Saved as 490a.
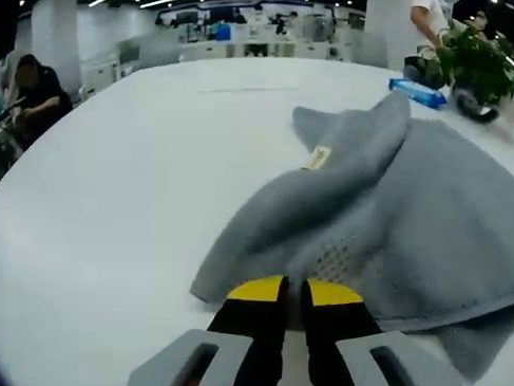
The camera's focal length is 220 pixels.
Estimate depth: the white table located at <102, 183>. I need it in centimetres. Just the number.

20.4

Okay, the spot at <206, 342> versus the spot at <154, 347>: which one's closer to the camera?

spot at <206, 342>

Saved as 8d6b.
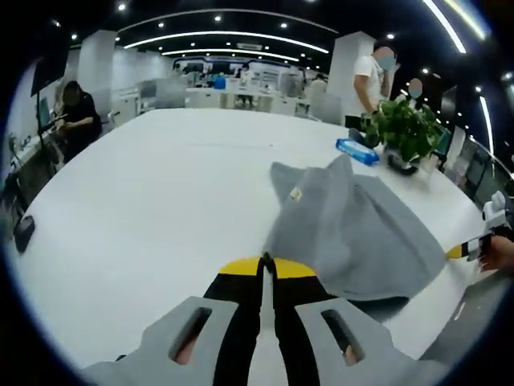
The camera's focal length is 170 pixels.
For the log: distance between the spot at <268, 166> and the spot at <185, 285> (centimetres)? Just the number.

29.5

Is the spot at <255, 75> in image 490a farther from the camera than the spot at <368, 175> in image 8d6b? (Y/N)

Y.

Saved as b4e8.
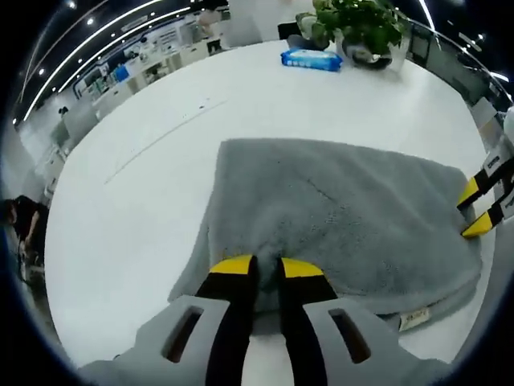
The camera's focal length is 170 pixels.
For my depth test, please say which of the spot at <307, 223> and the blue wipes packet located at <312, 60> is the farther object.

blue wipes packet located at <312, 60>

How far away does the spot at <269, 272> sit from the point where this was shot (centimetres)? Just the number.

10.5

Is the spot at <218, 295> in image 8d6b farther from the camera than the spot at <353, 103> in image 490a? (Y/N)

N.

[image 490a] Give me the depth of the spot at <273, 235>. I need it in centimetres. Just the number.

13.0

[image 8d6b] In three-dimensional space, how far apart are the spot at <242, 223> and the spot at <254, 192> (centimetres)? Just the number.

7.8

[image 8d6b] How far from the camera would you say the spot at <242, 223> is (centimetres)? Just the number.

23.0

